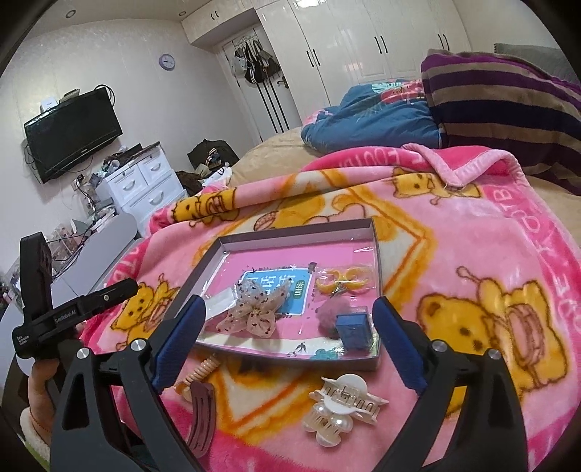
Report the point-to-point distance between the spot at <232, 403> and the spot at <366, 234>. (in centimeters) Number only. 31.6
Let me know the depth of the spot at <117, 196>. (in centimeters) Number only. 107.9
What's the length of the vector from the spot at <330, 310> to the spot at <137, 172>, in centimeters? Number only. 155.8
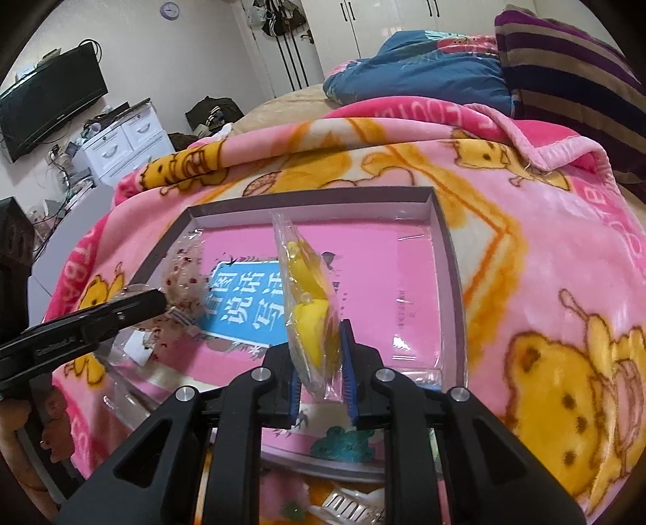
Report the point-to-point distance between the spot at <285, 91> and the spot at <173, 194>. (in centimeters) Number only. 311.2
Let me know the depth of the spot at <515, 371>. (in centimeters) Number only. 12.0
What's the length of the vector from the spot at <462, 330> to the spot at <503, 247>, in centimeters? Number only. 12.6
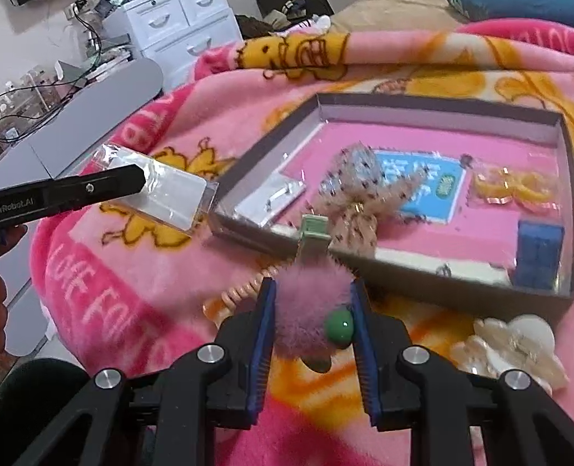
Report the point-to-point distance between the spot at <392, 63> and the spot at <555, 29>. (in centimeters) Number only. 28.5
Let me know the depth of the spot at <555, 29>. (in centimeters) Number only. 32.9
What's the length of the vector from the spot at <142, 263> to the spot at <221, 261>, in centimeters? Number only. 9.9
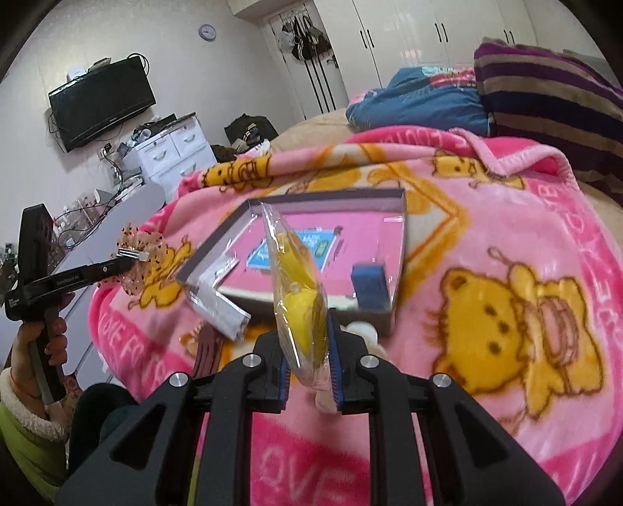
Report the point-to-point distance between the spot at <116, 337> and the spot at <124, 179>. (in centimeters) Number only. 120.5
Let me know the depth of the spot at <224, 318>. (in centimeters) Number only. 25.1
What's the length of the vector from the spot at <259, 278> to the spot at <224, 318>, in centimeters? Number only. 8.6
